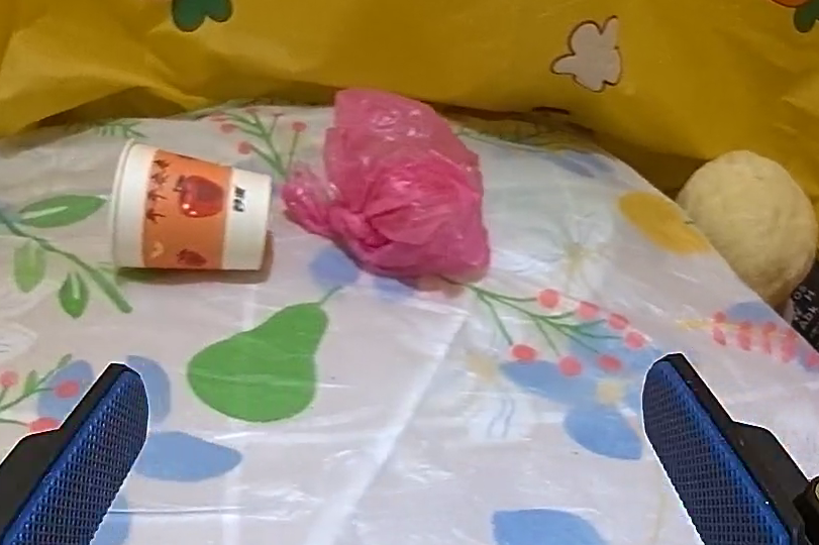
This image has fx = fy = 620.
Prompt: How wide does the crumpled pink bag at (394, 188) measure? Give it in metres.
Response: I'd estimate 0.11 m.

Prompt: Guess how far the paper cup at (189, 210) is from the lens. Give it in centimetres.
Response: Somewhere near 30 cm.

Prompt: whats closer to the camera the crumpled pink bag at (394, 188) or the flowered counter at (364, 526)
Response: The flowered counter, by the look of it.

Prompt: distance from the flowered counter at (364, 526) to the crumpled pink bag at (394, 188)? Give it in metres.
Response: That's roughly 0.17 m.

